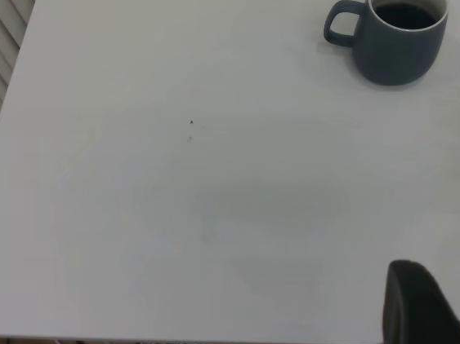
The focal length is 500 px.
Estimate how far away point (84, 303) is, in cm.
47.8
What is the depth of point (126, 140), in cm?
55.2
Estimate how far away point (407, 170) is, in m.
0.524
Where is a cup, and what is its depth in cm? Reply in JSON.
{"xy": [398, 46], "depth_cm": 51.1}
